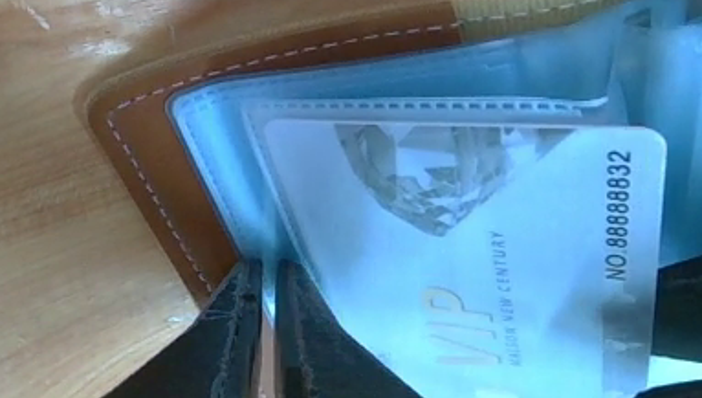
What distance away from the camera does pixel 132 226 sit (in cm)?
13.4

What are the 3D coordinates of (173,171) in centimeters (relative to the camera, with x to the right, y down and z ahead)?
(-2.9, -0.5, 12.8)

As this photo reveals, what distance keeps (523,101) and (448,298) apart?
36mm

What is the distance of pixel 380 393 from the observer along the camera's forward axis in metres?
0.087

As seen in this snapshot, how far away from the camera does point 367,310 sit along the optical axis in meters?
0.137

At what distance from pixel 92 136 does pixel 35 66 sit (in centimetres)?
1.5

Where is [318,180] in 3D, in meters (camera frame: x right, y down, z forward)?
(-0.005, -0.003, 0.123)

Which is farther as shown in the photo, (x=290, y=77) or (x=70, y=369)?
(x=70, y=369)

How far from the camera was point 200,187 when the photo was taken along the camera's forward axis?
0.131 m

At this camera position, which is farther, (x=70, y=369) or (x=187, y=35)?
(x=70, y=369)

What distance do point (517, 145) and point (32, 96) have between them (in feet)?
0.231

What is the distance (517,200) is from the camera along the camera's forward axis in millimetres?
114

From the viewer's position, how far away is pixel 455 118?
11.0 centimetres

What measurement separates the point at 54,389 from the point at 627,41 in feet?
0.370

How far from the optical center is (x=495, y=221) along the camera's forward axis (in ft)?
0.384

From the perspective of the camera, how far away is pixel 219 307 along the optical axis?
11.5 centimetres

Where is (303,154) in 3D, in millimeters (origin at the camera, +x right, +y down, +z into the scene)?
(-8, -7, 121)

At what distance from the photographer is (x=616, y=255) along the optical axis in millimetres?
116

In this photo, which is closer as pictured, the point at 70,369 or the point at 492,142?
the point at 492,142
